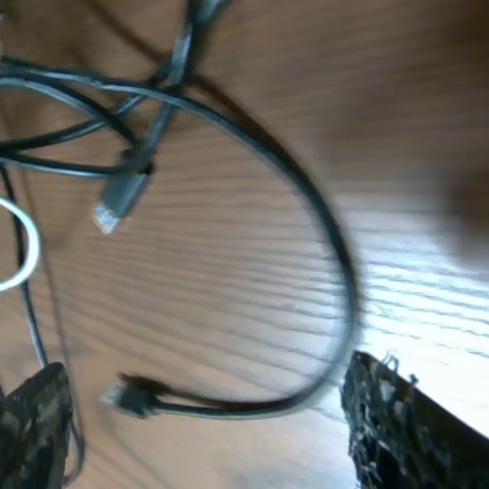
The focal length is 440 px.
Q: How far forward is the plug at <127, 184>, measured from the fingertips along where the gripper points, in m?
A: About 0.099 m along the axis.
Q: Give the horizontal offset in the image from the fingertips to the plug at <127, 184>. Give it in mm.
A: 29 mm to the left to line up with the plug at <127, 184>.
